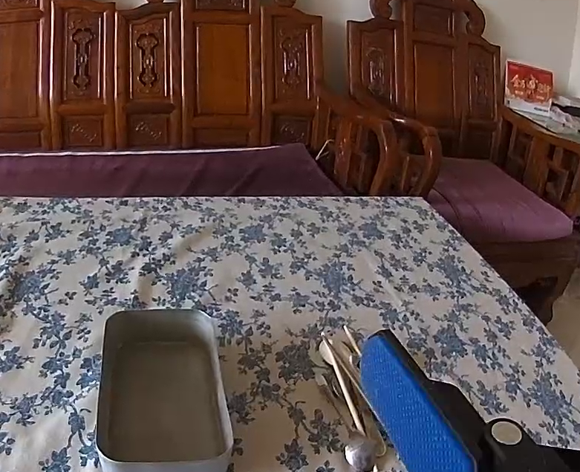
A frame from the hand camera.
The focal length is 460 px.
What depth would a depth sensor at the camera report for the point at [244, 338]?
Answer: 0.572 m
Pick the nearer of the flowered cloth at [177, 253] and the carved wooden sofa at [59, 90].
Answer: the flowered cloth
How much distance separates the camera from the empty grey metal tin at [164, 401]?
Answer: 0.461 m
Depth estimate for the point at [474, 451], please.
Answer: 0.076 m
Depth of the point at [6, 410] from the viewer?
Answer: 0.394 m
